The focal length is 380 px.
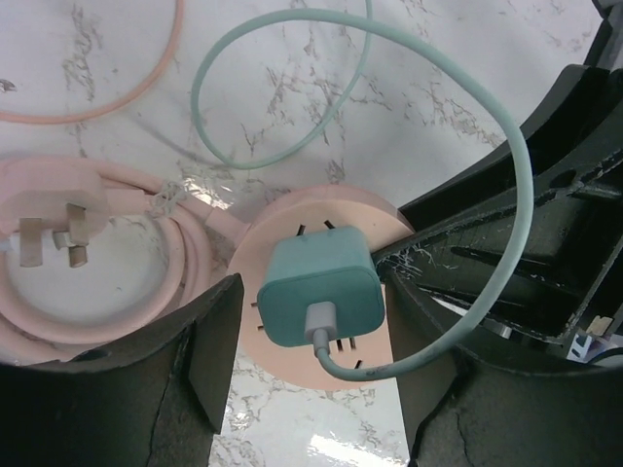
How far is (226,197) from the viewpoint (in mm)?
201

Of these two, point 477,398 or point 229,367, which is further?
point 229,367

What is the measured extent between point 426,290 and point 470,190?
0.056 m

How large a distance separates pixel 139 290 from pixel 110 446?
5.34 inches

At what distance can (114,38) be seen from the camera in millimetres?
173

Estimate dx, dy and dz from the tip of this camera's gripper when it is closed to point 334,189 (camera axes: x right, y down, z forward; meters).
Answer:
(0.009, -0.040, 0.025)

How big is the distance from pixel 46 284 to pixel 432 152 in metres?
0.237

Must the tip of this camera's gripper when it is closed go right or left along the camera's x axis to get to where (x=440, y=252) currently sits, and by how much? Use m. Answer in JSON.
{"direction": "right", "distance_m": 0.052}

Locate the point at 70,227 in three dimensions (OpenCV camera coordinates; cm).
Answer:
(-9.1, -0.3, 14.0)

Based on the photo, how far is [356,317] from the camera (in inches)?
5.13

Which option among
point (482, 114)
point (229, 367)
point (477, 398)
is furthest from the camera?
point (482, 114)

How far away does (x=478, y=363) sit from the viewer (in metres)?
0.067

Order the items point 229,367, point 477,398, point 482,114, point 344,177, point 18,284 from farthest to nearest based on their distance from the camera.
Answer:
point 482,114 → point 344,177 → point 18,284 → point 229,367 → point 477,398

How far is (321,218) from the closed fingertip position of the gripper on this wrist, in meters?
0.030

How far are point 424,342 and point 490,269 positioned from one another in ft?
0.251

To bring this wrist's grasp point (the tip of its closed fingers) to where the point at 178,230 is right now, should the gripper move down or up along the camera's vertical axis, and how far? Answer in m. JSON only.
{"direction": "up", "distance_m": 0.021}

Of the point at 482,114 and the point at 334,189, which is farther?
the point at 482,114

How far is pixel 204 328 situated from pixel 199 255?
0.100 metres

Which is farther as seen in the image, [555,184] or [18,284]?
[18,284]

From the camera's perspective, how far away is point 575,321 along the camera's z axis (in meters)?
0.145

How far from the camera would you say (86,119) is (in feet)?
0.557

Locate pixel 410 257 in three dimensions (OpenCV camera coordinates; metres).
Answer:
(0.039, 0.009, 0.160)

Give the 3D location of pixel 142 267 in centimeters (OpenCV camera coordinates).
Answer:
(-8.5, 1.5, 18.5)

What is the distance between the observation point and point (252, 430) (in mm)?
216

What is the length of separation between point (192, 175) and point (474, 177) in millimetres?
139

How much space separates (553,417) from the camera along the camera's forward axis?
0.161 feet

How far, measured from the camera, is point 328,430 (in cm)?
24.0
